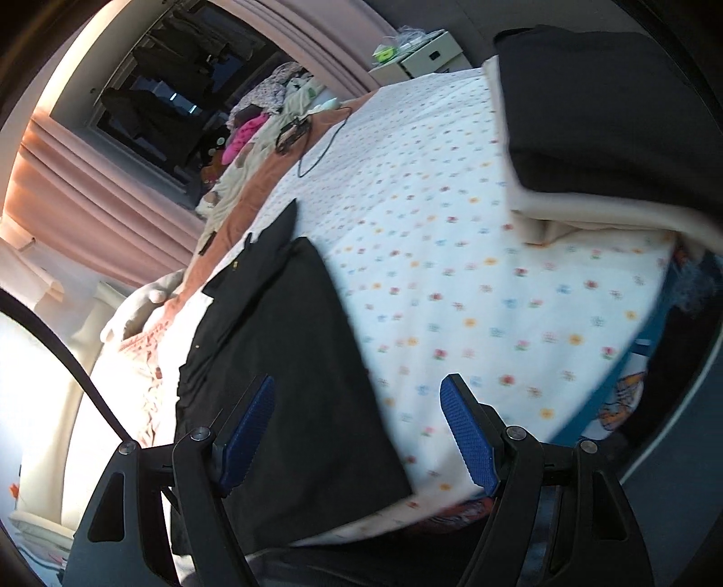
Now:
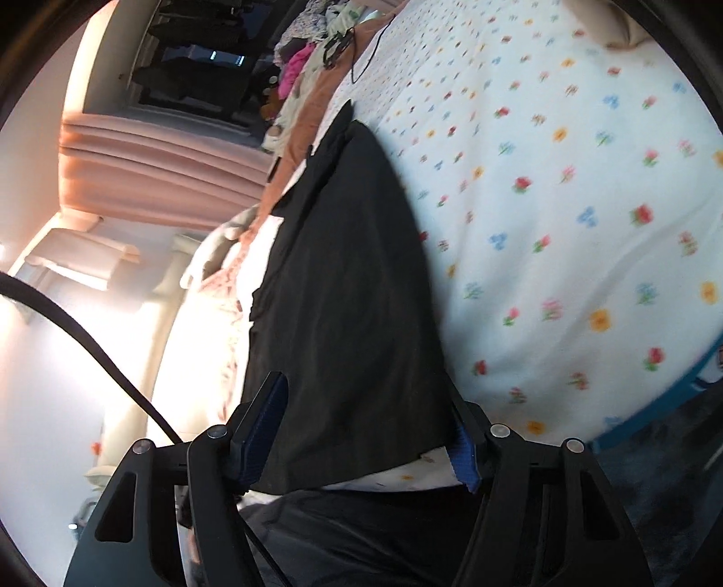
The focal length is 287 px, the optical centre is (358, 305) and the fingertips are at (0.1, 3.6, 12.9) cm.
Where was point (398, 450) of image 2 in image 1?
[366, 503]
